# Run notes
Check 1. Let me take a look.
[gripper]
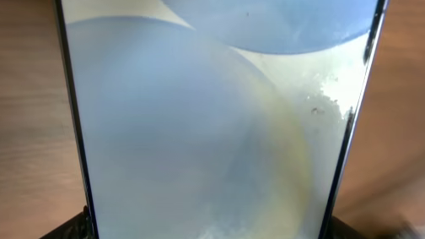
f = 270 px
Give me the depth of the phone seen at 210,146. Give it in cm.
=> ~7.7 cm
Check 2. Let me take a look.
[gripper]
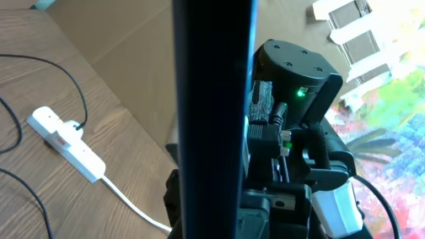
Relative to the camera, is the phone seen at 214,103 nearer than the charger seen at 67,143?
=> yep
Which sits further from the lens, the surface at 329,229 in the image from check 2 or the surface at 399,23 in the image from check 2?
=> the surface at 399,23 in the image from check 2
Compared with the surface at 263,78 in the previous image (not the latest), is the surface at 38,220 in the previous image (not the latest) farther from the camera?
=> yep
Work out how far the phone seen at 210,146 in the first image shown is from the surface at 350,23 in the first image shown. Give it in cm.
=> ~4.7 cm
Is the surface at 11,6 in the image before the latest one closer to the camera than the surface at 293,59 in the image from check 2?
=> yep
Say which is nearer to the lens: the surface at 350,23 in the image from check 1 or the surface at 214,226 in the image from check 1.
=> the surface at 350,23 in the image from check 1
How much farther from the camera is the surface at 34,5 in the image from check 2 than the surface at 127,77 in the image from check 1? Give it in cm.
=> 75.4 cm
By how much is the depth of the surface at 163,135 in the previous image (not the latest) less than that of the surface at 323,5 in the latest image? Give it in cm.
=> 80.6 cm
